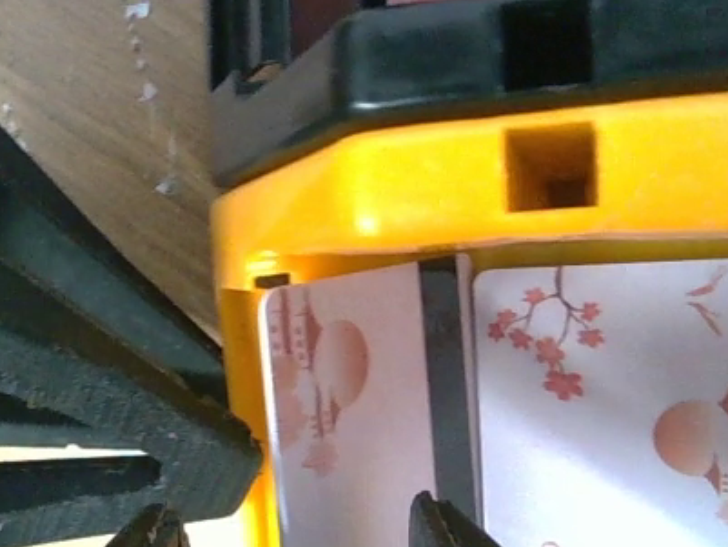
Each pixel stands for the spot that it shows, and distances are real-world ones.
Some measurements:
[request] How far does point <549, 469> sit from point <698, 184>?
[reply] About 0.082 m apart.
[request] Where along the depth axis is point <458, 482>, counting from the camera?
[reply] That's 0.123 m.
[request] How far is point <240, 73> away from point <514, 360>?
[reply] Around 0.066 m.
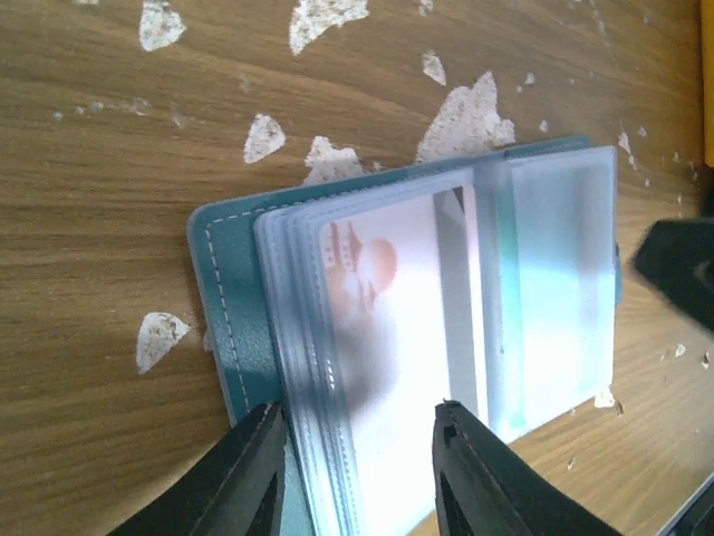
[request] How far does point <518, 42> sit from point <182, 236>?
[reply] About 0.124 m apart.
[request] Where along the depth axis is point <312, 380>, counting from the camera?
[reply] That's 0.097 m.
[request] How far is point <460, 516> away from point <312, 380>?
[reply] Around 0.040 m.
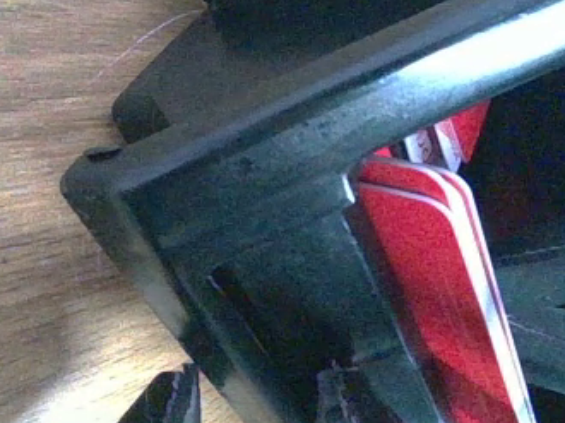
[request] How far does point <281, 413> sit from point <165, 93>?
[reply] About 0.047 m apart.
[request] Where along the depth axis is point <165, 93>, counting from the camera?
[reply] That's 0.097 m.
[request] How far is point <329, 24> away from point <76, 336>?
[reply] Around 0.059 m.
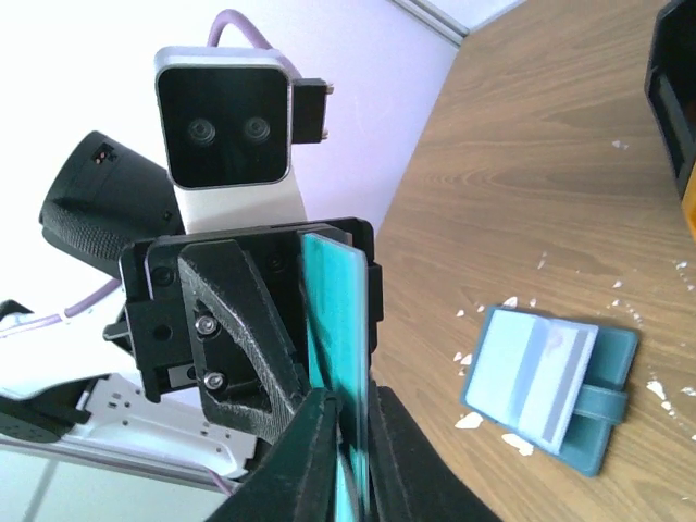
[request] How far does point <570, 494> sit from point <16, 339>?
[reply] About 0.443 m apart.
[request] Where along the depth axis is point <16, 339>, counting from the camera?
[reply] That's 0.345 m.
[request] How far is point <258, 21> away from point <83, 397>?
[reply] Around 0.646 m.
